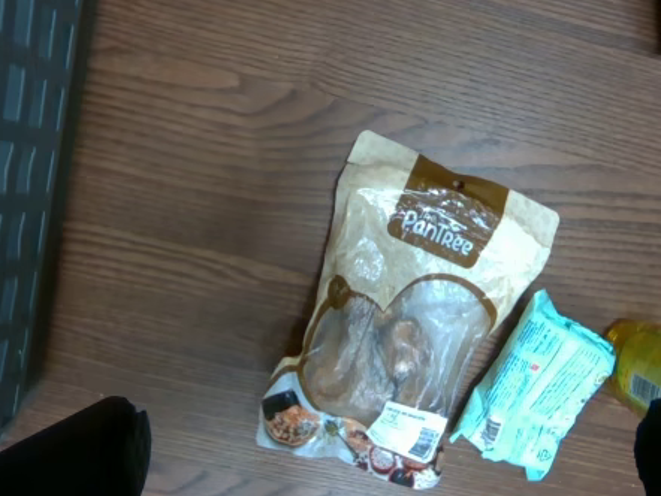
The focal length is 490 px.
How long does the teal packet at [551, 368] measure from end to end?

About 0.115 meters, I think.

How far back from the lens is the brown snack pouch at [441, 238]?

That's 0.332 meters.

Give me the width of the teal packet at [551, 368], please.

Around 0.071 meters across.

